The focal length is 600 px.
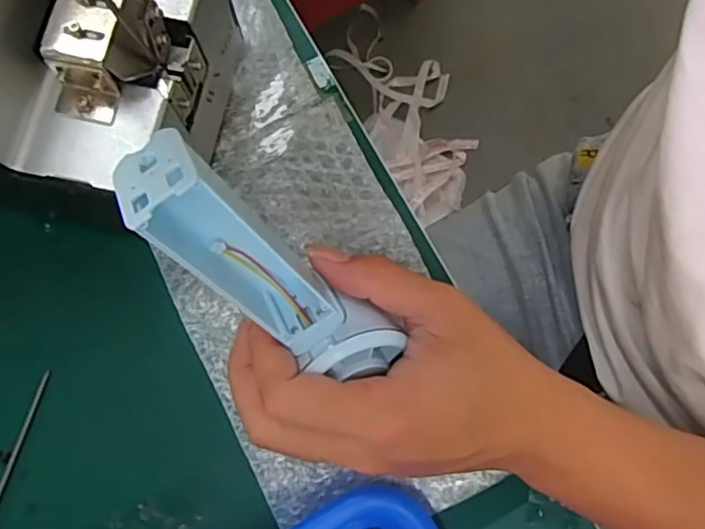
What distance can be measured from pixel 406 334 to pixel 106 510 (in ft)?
0.578

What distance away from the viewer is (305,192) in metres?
0.321

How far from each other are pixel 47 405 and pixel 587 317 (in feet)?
1.078

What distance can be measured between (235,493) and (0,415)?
128 mm

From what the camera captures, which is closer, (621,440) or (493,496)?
(621,440)

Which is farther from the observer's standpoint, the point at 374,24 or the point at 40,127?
the point at 374,24

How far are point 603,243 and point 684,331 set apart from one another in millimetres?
80

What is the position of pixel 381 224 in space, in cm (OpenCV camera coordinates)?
(1.5, -2.1, 31.1)

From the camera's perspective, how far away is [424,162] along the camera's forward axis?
3.553 feet

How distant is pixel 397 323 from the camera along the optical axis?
9.91 inches

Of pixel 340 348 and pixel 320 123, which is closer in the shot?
pixel 340 348

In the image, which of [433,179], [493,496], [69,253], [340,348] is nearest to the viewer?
[340,348]

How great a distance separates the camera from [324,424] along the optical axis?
0.228 meters

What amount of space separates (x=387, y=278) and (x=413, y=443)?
6.6 centimetres

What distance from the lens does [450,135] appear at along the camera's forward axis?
110.5 centimetres

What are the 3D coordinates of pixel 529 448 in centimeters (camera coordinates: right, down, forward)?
(7.2, 7.5, 24.5)

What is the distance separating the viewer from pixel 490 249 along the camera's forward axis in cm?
47.4

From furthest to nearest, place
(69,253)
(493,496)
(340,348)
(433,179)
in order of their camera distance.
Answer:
1. (433,179)
2. (69,253)
3. (493,496)
4. (340,348)

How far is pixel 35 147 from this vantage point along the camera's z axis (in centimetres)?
25.1

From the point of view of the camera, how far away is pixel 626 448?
0.250 m

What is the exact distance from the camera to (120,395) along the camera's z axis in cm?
31.0

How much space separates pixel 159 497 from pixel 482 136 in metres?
0.947

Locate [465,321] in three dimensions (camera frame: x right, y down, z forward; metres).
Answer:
(0.046, 0.023, 0.246)
